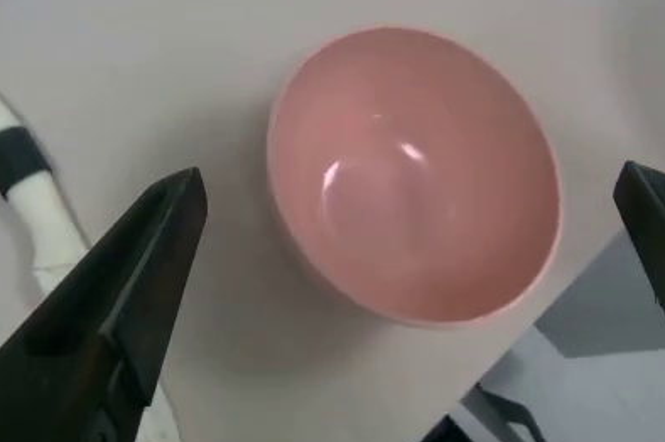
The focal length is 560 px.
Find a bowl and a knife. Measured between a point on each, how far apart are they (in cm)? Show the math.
Bowl: at (416, 176), depth ≈ 32.2 cm
Knife: at (21, 188), depth ≈ 24.5 cm
Gap in the image plane ≈ 18.2 cm
Depth gap = 32.2 − 24.5 = 7.7 cm
Total distance = √(gap in the image plane² + depth gap²) = √(18.2² + 7.7²) = 19.8 cm
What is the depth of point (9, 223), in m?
0.249
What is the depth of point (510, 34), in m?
0.418
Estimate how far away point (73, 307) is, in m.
0.086
